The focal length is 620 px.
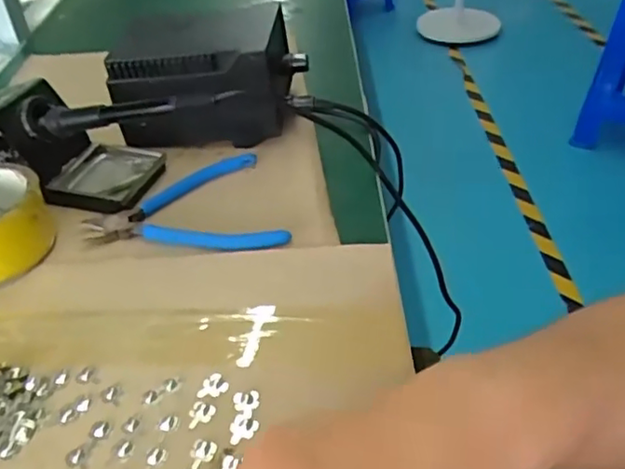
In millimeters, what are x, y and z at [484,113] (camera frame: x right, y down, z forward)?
(624, -439, 2219)

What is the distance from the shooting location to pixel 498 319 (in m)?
1.579

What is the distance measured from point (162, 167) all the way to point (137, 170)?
0.026 meters

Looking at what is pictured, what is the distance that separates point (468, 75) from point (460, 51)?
0.739 ft

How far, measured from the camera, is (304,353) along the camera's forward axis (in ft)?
1.188

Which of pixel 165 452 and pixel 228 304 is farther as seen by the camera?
pixel 228 304

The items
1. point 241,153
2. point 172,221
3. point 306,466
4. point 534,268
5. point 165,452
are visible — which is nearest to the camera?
point 306,466

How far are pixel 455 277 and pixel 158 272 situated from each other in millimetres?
1295

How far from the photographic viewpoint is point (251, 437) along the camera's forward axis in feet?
1.051

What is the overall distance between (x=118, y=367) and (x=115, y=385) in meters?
0.012

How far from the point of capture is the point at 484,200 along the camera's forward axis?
167.1 centimetres

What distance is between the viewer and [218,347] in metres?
0.364

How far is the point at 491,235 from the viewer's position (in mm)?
1623

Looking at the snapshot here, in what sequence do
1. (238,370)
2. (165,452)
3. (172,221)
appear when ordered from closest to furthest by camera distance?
(165,452) → (238,370) → (172,221)

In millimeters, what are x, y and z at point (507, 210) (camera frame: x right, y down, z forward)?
(524, -66, 1656)

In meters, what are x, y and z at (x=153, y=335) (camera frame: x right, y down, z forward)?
(-0.096, 0.061, 0.374)

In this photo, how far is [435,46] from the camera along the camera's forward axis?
2694 mm

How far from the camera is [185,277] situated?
16.25 inches

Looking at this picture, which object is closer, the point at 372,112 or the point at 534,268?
the point at 534,268

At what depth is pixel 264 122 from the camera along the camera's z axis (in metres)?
0.525

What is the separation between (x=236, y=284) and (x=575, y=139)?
1.869 meters

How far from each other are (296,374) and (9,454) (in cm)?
15.2

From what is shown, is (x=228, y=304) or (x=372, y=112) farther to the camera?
(x=372, y=112)
